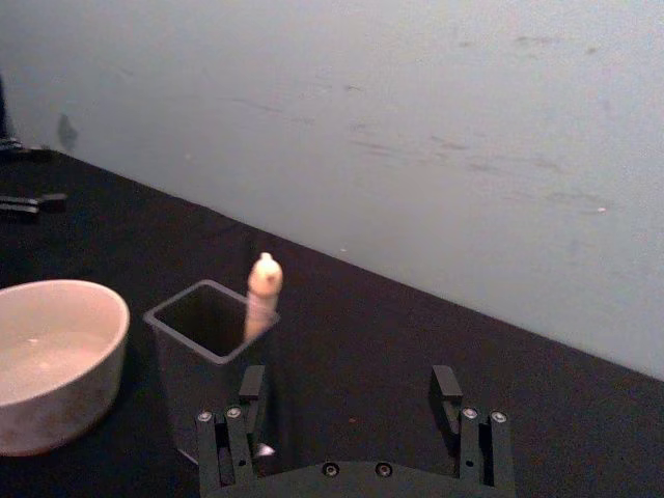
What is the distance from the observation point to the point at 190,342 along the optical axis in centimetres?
22.0

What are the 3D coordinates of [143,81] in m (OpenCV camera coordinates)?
(-0.287, -0.259, 0.625)

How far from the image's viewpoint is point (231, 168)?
599 mm

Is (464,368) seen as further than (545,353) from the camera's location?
No

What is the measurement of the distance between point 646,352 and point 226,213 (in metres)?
0.560

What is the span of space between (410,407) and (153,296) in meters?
0.291

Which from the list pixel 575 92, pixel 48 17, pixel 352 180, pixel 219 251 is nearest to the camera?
pixel 575 92

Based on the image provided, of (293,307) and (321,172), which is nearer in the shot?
(293,307)

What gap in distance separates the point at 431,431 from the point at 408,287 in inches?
7.91

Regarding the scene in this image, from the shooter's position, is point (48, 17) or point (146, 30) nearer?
point (146, 30)

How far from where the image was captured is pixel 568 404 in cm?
37.1

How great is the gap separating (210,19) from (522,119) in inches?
15.79

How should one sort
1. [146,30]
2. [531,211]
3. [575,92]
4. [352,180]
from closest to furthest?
[575,92]
[531,211]
[352,180]
[146,30]

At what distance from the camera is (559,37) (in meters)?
0.349

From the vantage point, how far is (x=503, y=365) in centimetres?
40.3

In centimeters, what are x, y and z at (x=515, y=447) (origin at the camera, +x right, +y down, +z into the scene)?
(15.0, 16.1, 32.8)

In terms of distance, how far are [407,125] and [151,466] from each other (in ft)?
1.278

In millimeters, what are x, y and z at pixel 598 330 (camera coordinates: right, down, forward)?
(285, 86, 430)

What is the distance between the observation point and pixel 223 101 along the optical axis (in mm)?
560

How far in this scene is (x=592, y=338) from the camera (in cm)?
43.6

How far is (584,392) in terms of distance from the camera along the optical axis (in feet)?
1.262

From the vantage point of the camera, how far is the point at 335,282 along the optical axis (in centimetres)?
50.0

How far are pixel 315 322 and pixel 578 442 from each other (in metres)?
0.256
